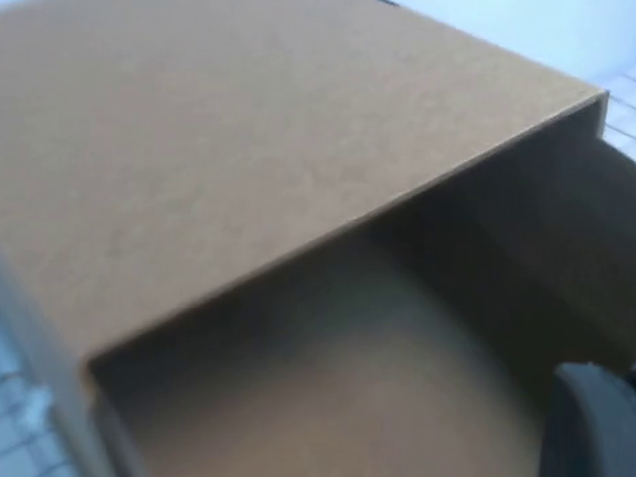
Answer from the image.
> Give me the depth of pixel (144, 104).
Around 0.427m.
> Give me the depth of pixel (322, 109).
Around 0.394m.
> Give me the depth of pixel (354, 129).
Around 0.377m.
> Give me the depth of pixel (395, 66).
Around 0.419m.
> Give me the depth of pixel (10, 462).
Around 0.649m.
> Give me the depth of pixel (157, 126).
Around 0.405m.
> Less than 1.9m from the camera: is that where pixel (613, 71) is?
Yes.
